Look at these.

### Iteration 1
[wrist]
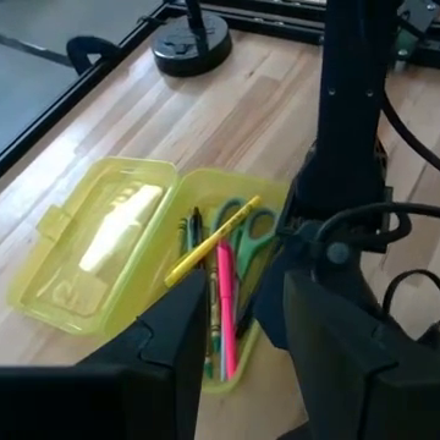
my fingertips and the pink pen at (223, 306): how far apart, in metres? approx. 0.27 meters

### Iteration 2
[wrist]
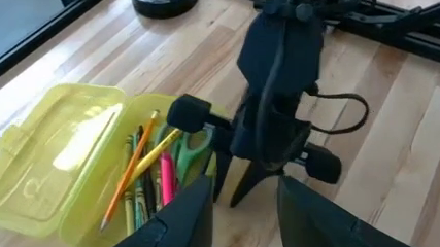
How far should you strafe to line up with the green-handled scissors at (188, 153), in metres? left 0.05 meters
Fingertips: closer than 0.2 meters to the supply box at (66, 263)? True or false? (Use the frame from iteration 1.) false
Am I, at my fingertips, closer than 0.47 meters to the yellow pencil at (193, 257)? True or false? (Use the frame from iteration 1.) true
